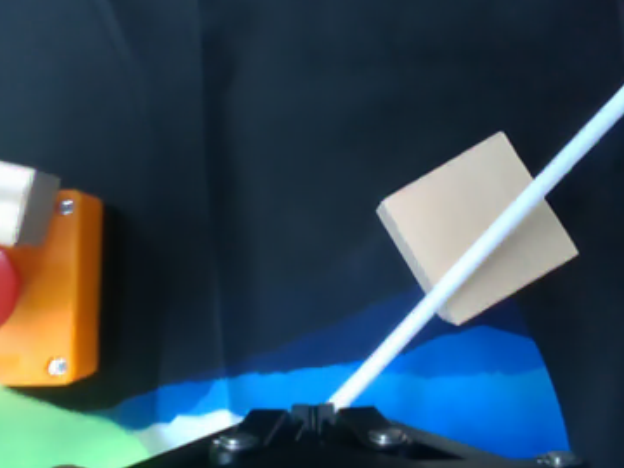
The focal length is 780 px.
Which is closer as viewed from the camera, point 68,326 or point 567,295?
point 68,326

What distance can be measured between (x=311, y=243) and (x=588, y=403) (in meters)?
0.151

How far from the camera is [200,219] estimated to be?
0.382m

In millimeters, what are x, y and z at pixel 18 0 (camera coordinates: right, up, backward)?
(-147, 116, -391)

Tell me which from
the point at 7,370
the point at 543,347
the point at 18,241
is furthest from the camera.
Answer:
the point at 543,347

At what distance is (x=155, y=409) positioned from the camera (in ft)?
1.233

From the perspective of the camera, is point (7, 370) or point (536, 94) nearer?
point (7, 370)

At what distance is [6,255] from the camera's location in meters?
0.303

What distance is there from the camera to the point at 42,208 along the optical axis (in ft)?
1.017

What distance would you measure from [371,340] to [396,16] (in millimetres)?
161

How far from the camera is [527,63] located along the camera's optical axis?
0.383m

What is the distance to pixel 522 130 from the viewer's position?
1.250 ft

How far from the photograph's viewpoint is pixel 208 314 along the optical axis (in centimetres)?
37.8

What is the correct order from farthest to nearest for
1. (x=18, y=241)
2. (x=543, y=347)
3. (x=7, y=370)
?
(x=543, y=347), (x=7, y=370), (x=18, y=241)

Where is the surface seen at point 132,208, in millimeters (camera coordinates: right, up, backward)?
(-87, 12, -383)

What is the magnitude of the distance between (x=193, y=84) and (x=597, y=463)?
265 mm

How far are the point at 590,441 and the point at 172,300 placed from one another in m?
0.208

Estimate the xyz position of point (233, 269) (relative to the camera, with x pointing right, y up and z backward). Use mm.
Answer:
(-38, -17, -380)

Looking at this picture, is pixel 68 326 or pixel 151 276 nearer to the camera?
pixel 68 326

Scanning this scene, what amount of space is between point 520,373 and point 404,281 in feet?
0.228

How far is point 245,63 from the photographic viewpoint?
1.269 ft

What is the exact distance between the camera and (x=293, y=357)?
376mm

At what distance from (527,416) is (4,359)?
0.233 m
